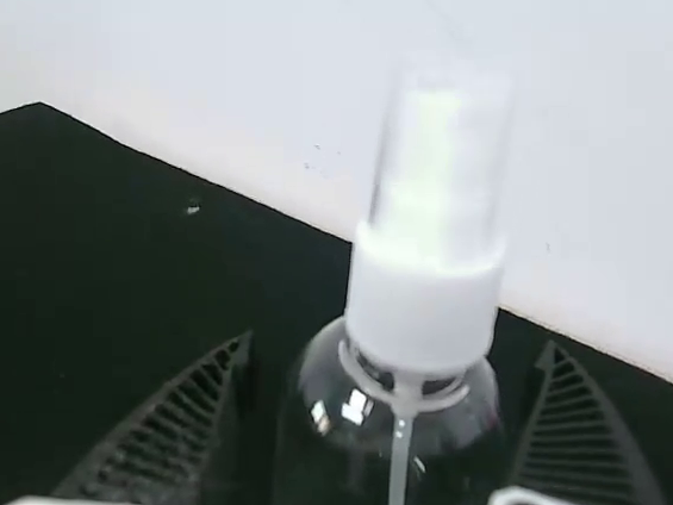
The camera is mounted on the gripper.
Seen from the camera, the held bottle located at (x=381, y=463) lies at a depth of 9.5 centimetres.
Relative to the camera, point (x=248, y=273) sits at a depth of 25.0 centimetres.
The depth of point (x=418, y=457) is 9.4 centimetres.
